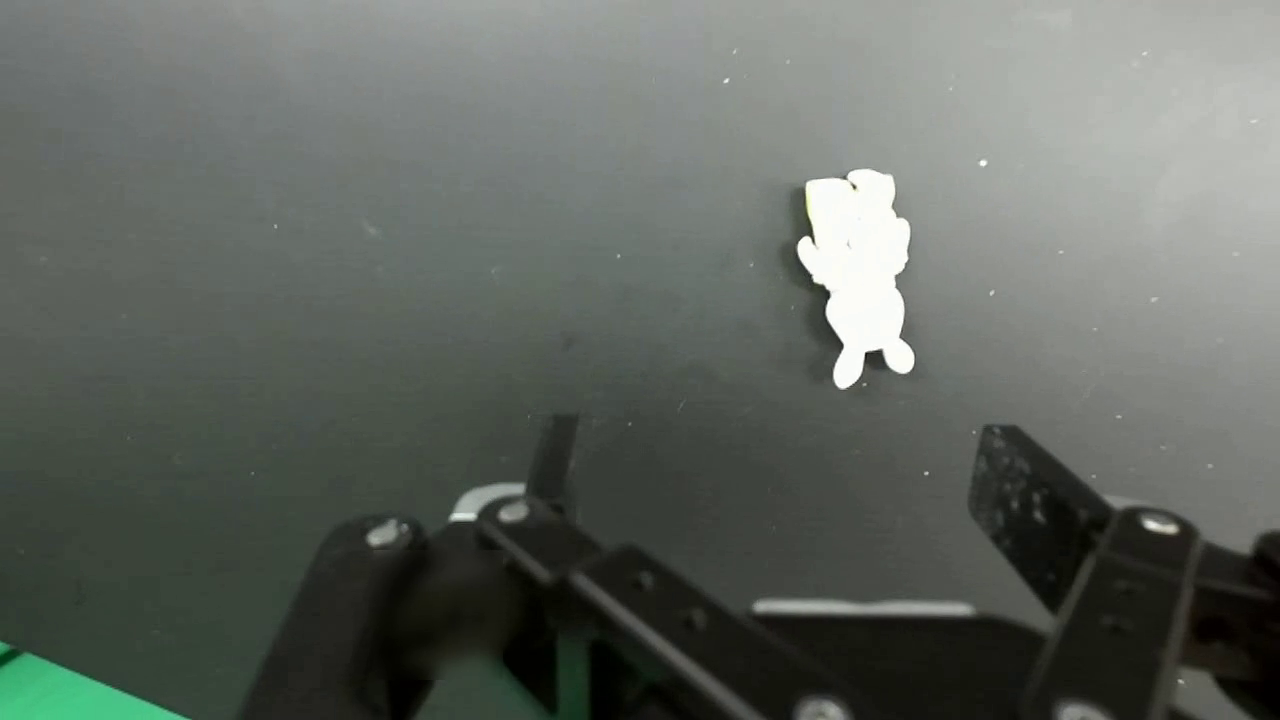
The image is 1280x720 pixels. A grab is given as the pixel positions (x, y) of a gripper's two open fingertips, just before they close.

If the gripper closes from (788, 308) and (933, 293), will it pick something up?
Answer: Yes

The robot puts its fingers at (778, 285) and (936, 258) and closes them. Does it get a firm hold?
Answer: Yes

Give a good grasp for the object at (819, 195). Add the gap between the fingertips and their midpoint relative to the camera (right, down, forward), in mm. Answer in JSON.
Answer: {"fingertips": [[788, 293], [931, 256]], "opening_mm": 67, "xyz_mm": [101, -42, 346]}

